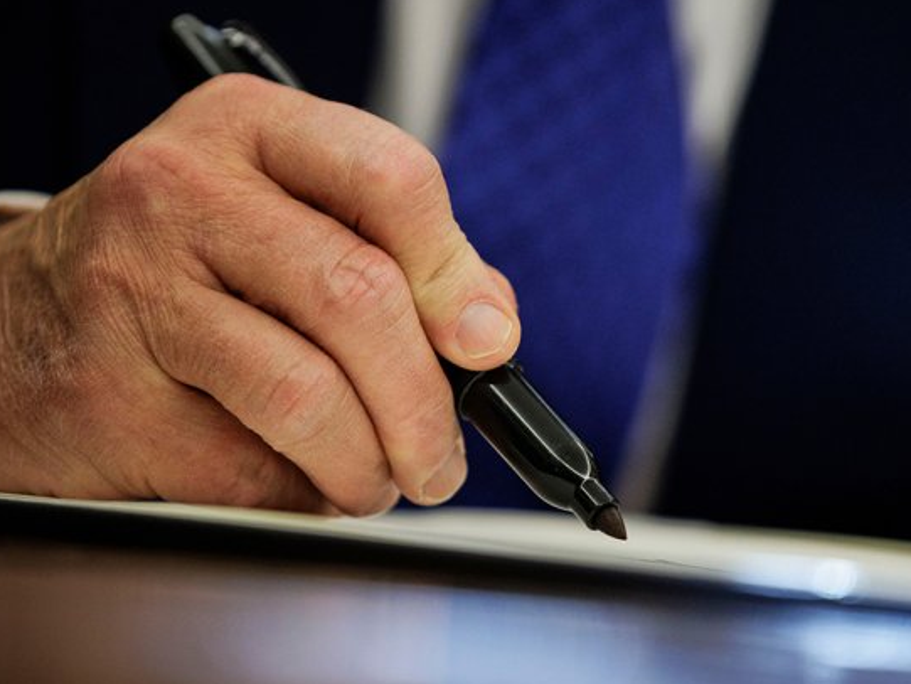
<question>How far is the black marker pen @ column 472, row 393 from me, looking through this camera?
A: 8.2 in
B: 12.6 in</question>
<answer>B</answer>
<question>How far are the surface at column 312, row 398 and the black marker pen @ column 472, row 393 from each other?
A: 2.0 in
B: 1.2 in</question>
<answer>B</answer>
<question>Please tell me the depth of the surface at column 211, row 423 as seen from the camera.
A: 13.2 in
B: 6.4 in
C: 3.1 in
D: 27.1 in</question>
<answer>A</answer>
<question>Checking: how far is the surface at column 137, row 390 from the surface at column 211, row 423?
A: 1.2 in
B: 0.6 in</question>
<answer>B</answer>
